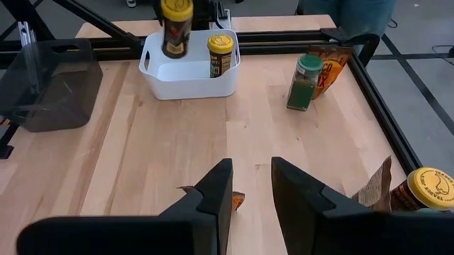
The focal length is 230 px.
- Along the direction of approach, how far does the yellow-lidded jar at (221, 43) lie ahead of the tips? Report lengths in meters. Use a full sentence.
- The approach depth from the fingertips to the yellow-lidded jar at (221, 43) is about 0.361 m.
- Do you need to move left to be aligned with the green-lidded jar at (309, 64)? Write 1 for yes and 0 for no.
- 0
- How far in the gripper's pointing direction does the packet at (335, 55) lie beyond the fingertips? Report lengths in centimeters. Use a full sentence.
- Only counting the approach direction, the packet at (335, 55) is forward of the fingertip plane by 33.7 cm.
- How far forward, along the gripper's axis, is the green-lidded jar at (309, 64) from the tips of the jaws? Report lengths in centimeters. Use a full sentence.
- The fingertips would draw level with the green-lidded jar at (309, 64) after a forward move of 31.5 cm.
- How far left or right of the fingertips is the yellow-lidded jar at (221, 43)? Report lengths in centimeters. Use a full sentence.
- The left/right displacement of the yellow-lidded jar at (221, 43) relative to the tool tip is 2.3 cm to the left.
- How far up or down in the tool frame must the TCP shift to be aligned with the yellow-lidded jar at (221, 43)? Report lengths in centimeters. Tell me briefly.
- Go 5.3 cm up.
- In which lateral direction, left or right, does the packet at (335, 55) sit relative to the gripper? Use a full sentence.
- Horizontally, the packet at (335, 55) is offset from the gripper to the right.
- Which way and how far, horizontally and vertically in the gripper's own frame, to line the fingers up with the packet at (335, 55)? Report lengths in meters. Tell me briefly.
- It's 0.182 m to the right and 0.033 m up.
